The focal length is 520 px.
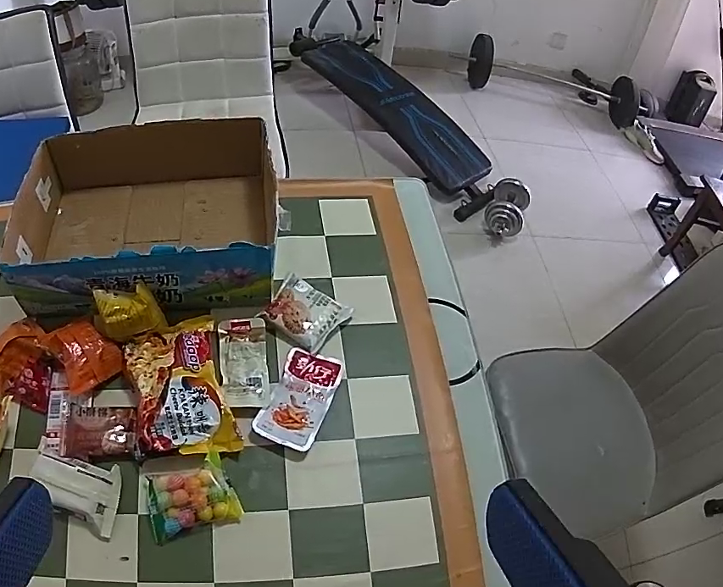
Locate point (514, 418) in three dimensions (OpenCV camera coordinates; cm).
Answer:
(27.5, 21.3, 87.3)

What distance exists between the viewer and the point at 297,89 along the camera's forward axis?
216.4 centimetres

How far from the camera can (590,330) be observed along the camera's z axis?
1602 mm

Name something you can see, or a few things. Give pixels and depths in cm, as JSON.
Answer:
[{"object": "open cardboard box", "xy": [147, 205], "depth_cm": 69.9}]

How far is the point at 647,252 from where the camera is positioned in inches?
75.05

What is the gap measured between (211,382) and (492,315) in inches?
46.88

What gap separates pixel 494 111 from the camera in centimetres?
231.8

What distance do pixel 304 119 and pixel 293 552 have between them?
6.037ft

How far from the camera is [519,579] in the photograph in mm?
98

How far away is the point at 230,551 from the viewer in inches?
17.83

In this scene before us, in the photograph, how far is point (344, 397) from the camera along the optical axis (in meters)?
0.574

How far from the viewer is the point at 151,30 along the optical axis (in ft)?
3.821

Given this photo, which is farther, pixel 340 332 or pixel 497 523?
pixel 340 332

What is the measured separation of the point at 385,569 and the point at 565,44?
2740 mm

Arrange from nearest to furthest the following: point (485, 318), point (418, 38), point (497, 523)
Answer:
point (497, 523)
point (485, 318)
point (418, 38)

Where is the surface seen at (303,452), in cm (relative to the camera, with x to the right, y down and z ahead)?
(-5.8, 16.7, 52.7)

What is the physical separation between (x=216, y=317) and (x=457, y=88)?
217.0cm
